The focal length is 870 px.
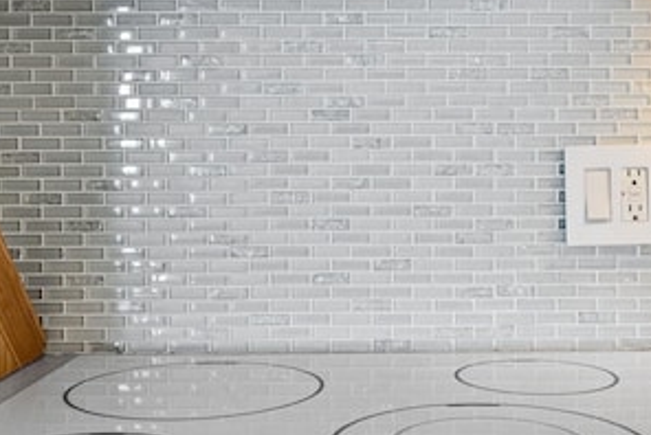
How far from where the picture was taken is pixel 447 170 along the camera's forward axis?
127cm

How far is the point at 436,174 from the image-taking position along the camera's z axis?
4.16 ft

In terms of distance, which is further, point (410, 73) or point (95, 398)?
point (410, 73)

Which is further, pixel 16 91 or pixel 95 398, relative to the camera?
pixel 16 91

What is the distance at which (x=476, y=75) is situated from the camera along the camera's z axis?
1257mm

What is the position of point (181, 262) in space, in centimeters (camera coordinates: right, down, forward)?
(-21, 7, 129)

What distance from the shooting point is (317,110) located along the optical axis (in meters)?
1.27

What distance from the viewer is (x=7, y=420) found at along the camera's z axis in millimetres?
989

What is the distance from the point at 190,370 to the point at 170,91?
399 millimetres

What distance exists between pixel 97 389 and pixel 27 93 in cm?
46

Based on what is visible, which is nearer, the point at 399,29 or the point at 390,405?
the point at 390,405

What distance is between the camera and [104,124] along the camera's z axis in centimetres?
128

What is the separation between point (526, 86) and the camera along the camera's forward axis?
49.4 inches

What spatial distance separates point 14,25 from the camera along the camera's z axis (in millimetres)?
1288

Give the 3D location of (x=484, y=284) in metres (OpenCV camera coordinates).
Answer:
(0.24, 0.10, 1.27)

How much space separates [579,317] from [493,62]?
40 centimetres

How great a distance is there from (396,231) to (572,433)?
0.47 m

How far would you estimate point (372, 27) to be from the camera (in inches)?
49.6

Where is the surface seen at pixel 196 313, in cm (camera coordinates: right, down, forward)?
(-19, 14, 129)

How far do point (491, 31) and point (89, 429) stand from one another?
762 millimetres

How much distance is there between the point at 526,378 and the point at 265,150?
0.49 m
